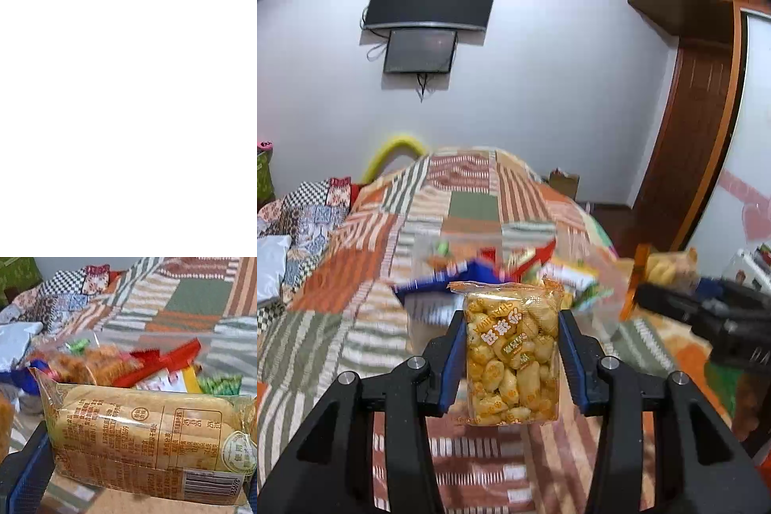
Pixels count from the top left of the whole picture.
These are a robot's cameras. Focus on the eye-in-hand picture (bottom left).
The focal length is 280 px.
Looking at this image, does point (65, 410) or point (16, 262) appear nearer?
point (65, 410)

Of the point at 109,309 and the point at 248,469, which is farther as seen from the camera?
the point at 109,309

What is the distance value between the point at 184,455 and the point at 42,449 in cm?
4.9

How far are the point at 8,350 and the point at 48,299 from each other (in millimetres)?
348

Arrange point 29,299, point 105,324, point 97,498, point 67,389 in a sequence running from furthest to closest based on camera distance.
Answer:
point 29,299 → point 105,324 → point 97,498 → point 67,389

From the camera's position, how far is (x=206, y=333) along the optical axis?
1.359 feet

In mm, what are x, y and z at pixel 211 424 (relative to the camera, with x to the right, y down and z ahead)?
(26, 12, 86)

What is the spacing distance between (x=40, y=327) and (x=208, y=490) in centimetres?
100.9

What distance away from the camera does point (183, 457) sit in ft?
0.287

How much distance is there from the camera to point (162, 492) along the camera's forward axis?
10.0cm

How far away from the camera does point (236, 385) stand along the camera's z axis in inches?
9.03

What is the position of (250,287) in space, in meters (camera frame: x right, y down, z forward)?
(0.225, -0.176, 0.464)

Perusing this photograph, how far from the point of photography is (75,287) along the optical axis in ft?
3.475

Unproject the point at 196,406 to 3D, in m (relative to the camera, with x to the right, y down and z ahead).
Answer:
(0.022, 0.007, 0.090)

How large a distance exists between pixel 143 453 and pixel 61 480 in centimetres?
21.8

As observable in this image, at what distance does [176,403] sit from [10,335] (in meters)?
0.947

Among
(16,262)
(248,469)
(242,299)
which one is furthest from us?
(16,262)

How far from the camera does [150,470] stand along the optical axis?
0.094 m

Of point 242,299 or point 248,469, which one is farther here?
point 242,299

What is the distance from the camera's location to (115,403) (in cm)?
9.5

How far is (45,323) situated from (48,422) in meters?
1.031

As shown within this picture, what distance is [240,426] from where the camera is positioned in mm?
84

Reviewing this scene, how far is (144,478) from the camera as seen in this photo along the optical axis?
97mm
